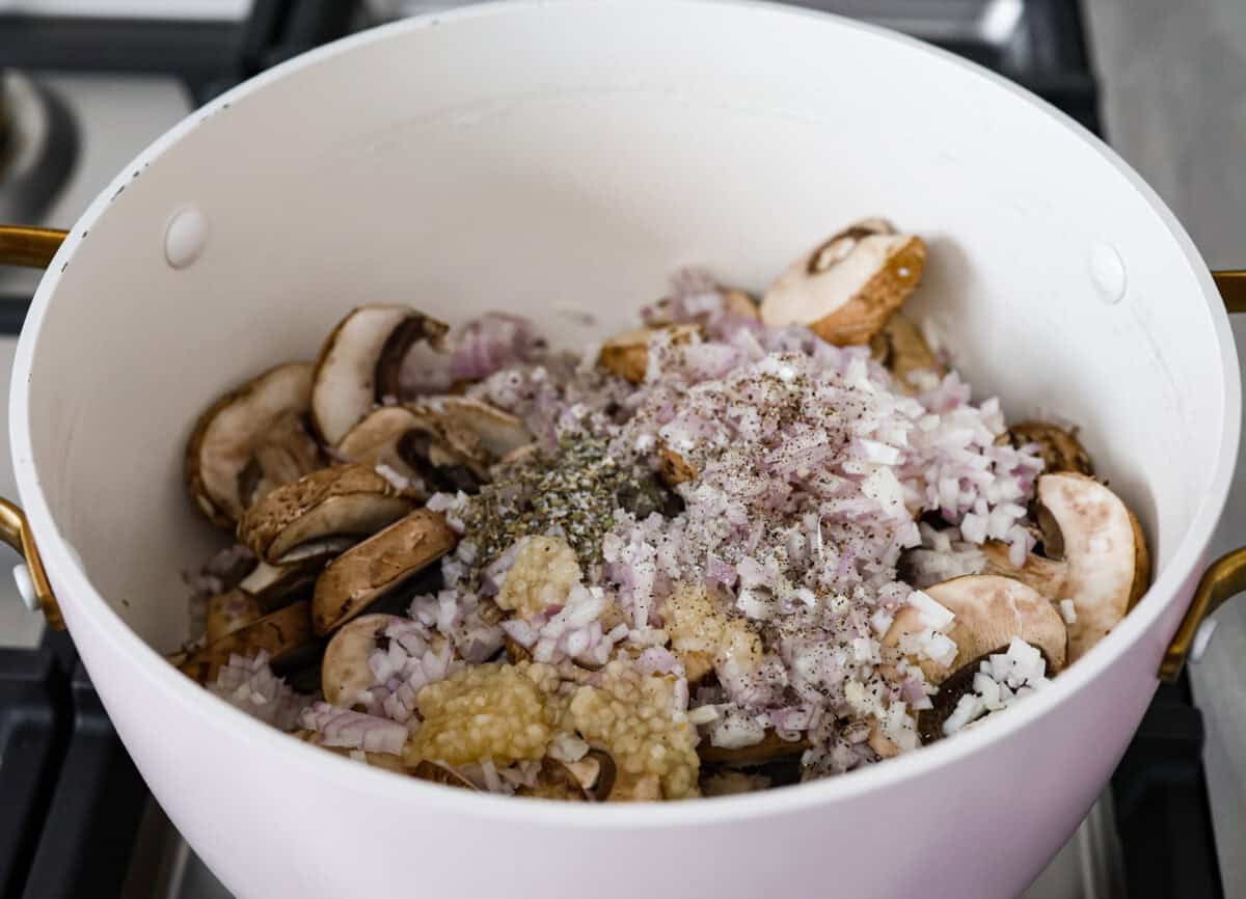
### the depth at the brown mushroom slice seen at [1092, 551], in mm? No need to be exact. Answer in JSON.
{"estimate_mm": 399}

### Of the two, the sliced mushroom seen at [437, 441] and the minced garlic seen at [487, 715], which one is farther back? Answer in JSON.
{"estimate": "sliced mushroom"}

### Does the gap between the lens and the spot at pixel [454, 67] exceed 240 millimeters? Answer in JSON.
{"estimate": true}

### How much distance separates the camera from the spot at pixel [1239, 698], in mm? No need to be exact. Answer in JSON.
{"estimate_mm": 457}

### Could you work out the distance between the minced garlic seen at [487, 715] and the brown mushroom slice seen at [1092, 551], in mm? No need to be exact. Answer in JSON.
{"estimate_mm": 130}

### Depth to the spot at pixel [9, 682], please. Measure in mm. No need to be exact. Answer in JSON.
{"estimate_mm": 426}

